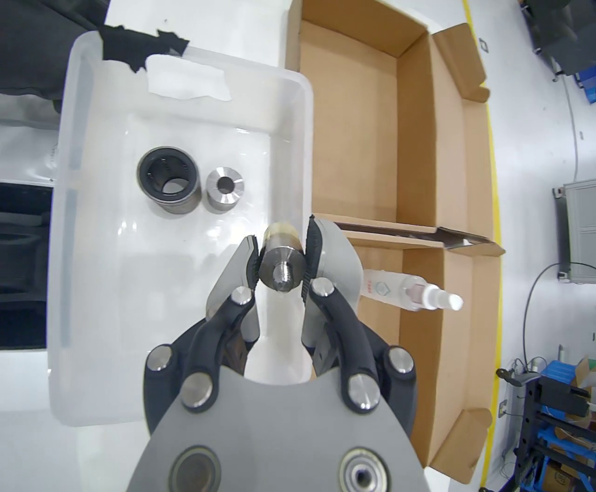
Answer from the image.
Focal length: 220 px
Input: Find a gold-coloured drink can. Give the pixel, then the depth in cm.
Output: not in the image
Input: Is the surface at (x=453, y=73) or the surface at (x=524, y=269) the nearer one?
Output: surface at (x=453, y=73)
Input: In terms of distance to the camera, which is greater: the surface at (x=381, y=470) or the surface at (x=266, y=164)?
Output: surface at (x=266, y=164)
Input: Can you see the small metal bushing? Yes or no?
Output: yes
